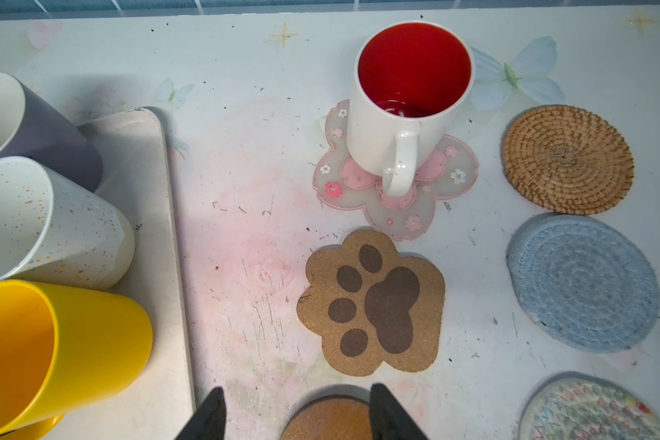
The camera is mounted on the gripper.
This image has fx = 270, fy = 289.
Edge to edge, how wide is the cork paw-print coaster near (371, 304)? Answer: 12.0 cm wide.
